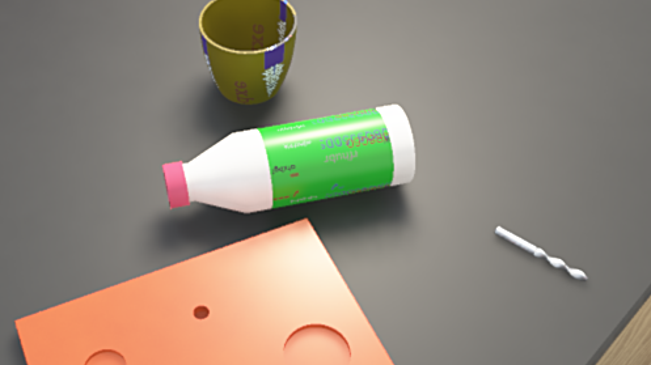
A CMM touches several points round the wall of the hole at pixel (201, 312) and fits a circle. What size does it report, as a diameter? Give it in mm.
10
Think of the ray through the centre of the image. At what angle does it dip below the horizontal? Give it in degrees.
50
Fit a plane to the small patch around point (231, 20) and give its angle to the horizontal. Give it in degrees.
83
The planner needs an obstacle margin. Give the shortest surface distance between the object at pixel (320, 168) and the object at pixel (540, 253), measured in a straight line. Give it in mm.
65
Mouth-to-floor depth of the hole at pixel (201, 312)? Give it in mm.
7
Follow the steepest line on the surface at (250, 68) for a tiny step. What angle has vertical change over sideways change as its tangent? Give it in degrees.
86
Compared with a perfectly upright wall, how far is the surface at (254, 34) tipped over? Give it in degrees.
13
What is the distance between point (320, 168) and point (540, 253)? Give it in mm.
155
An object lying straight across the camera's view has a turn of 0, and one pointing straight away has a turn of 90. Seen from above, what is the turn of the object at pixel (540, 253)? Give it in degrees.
36
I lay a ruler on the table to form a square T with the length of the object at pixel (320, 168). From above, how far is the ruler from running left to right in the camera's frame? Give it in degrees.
71
